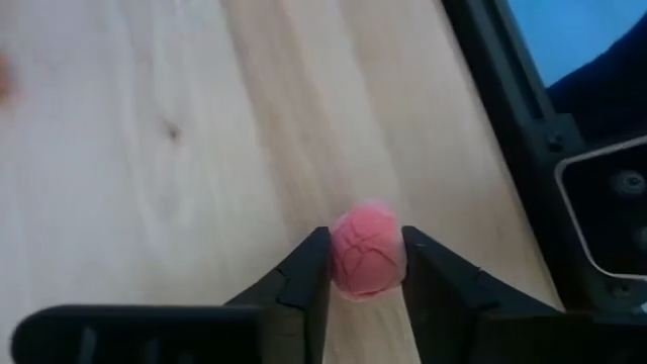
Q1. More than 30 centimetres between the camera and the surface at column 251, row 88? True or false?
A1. False

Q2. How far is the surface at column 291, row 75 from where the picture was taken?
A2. About 13.2 centimetres from the camera.

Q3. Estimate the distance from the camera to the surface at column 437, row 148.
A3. Maybe 13.6 centimetres.

